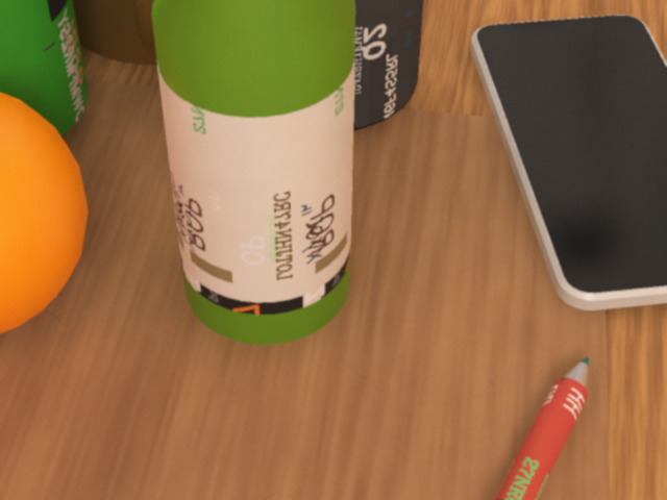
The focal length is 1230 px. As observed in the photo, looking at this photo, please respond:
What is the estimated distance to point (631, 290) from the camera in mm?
411

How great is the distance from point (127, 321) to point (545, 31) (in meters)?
0.219

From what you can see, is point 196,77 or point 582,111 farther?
point 582,111

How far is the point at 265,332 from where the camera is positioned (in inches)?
15.73

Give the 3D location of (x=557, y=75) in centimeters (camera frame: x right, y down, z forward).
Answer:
(8.9, -7.0, 49.1)

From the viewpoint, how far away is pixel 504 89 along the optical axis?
0.485 metres

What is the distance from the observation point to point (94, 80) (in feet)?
1.652

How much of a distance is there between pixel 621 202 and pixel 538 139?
4.3 cm

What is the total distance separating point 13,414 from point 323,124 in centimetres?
13.6

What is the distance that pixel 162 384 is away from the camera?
1.286 feet

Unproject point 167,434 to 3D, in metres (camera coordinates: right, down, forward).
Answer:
(-0.051, 0.057, 0.378)

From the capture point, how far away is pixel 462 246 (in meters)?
0.436

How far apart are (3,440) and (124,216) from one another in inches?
4.01

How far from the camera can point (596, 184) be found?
0.446 meters

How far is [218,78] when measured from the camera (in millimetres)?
326

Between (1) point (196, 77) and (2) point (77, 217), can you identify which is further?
(2) point (77, 217)

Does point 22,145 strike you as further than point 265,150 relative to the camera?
Yes
